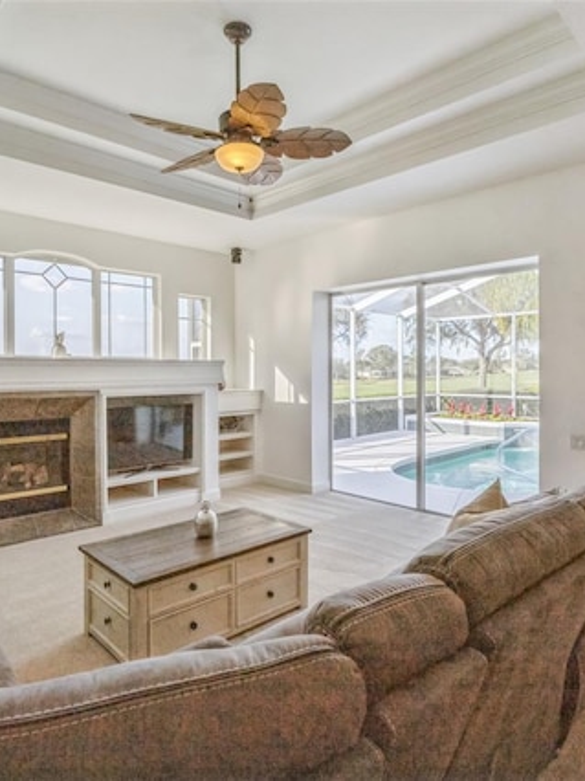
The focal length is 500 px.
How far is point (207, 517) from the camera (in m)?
2.688
